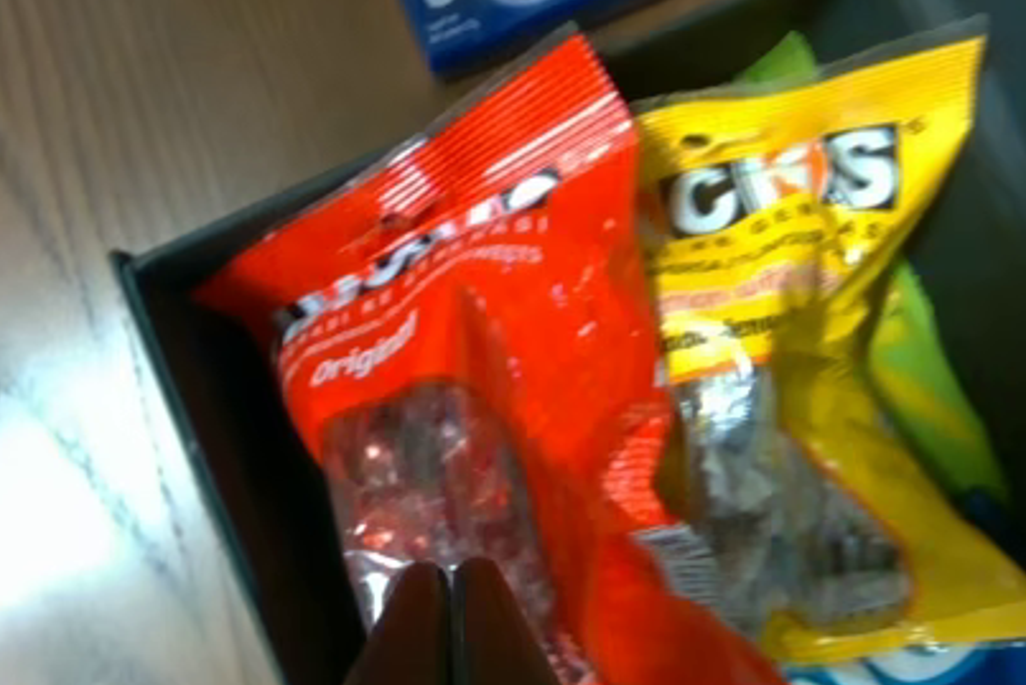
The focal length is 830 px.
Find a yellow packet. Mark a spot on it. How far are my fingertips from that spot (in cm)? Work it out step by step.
Where the fingertips would meet: pixel (436, 624), depth ≈ 9.5 cm
Yellow packet: pixel (793, 171), depth ≈ 17.0 cm
Ahead = object depth - fingertip depth = 17.0 - 9.5 = 7.5 cm
Right of the fingertips ≈ 7.4 cm
Down from the fingertips ≈ -6.6 cm
Straight-line distance = √(ahead² + right² + down²) = √(7.5² + 7.4² + (-6.6)²) = 12.4 cm
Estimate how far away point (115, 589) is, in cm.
25.9
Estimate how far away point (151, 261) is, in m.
0.18
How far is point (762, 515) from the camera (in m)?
0.17
